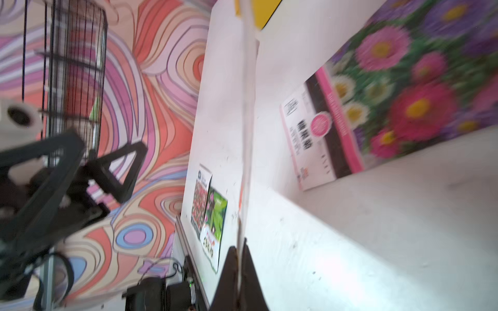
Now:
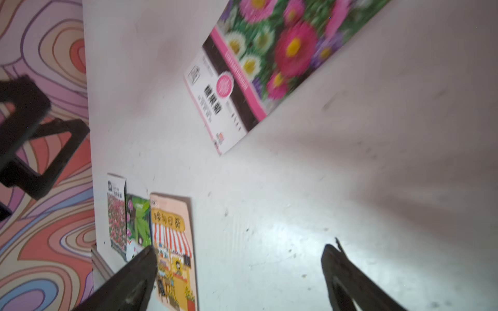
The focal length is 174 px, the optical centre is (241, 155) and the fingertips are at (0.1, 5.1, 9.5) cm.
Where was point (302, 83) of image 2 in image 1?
[422, 151]
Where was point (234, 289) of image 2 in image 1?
out of view
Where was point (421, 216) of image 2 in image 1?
out of view
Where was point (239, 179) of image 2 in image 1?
[316, 220]
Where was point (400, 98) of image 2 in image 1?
out of view
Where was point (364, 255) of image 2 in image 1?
out of view
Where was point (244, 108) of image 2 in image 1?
[337, 154]
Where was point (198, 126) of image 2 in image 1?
[285, 154]
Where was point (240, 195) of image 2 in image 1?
[314, 236]
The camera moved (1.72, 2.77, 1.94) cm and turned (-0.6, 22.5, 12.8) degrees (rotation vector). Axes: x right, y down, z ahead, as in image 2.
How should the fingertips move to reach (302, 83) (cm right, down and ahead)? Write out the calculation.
Match in image 1: (422, 151)
Lens distortion: small, but non-square pixels can throw off triangulation
Depth ≈ 14.1 cm
Right of the camera ≈ 5.0 cm
Down from the camera ≈ -5.4 cm
From the fingertips = (right, down, depth) − fingertips = (5.0, -5.4, 14.1) − (0.1, 5.1, 9.5) = (4.9, -10.5, 4.6) cm
Is that point where the fingertips would close? no
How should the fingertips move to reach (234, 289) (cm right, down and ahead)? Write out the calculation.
Match in image 1: out of view, so can't triangulate
Depth ≈ 19.7 cm
Right of the camera ≈ -0.8 cm
Down from the camera ≈ 14.2 cm
From the fingertips = (right, down, depth) − fingertips = (-0.8, 14.2, 19.7) − (0.1, 5.1, 9.5) = (-0.9, 9.1, 10.2) cm
Is that point where the fingertips would close? no
